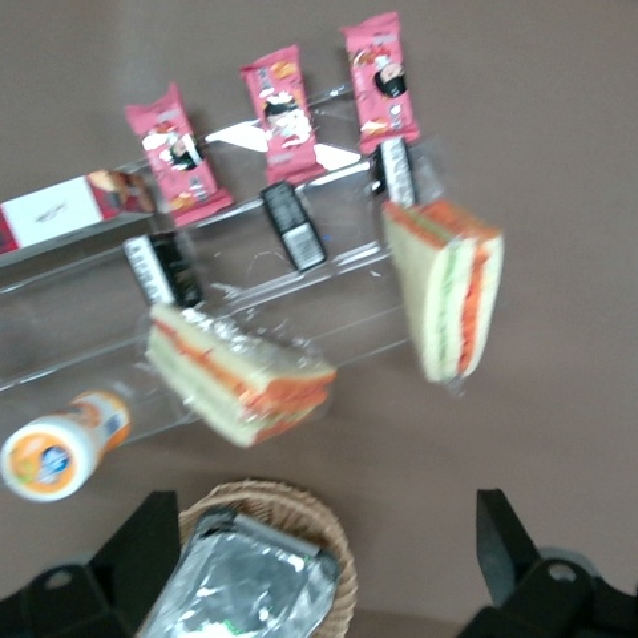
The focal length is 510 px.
finger alignment to the wicker basket at pixel (x=327, y=521) = Left: 3 cm and down: 22 cm.
the wedge at pixel (x=445, y=303) approach depth from fingertips = 20 cm.
the black packet at pixel (x=394, y=174) horizontal side vs hand = Right.
TCP line-up move for the wedge at pixel (x=445, y=303) = Right: 6 cm and up: 4 cm.
